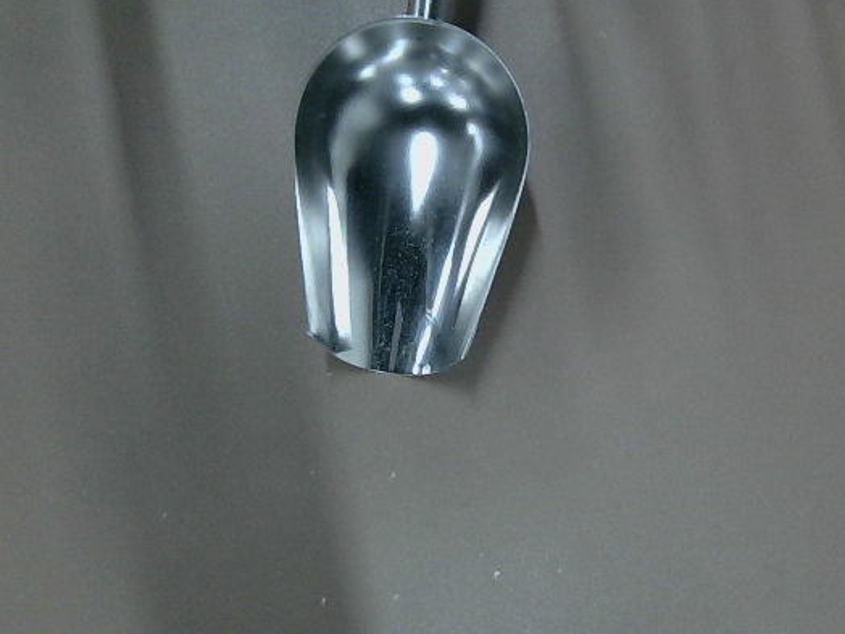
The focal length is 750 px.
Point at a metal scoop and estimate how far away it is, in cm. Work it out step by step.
Location: (410, 145)
Edge pixels: (297, 164), (526, 164)
Apparent span = 526 - 297 = 229 px
Physical span ≈ 9.3 cm
Depth = focal length · physical span / apparent span = 750 · 9.3 / 229 = 30.5 cm
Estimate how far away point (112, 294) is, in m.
0.331
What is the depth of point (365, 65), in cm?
29.8
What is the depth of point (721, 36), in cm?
35.2
